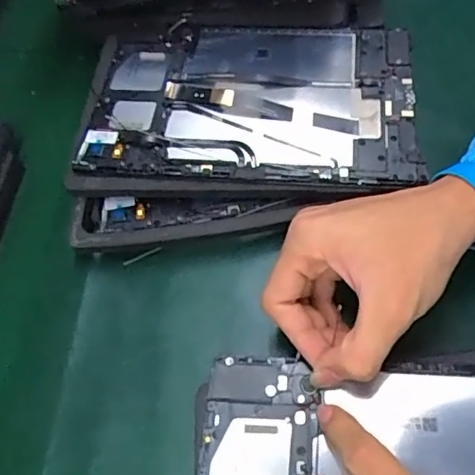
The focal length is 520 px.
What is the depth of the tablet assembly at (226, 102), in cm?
40.0
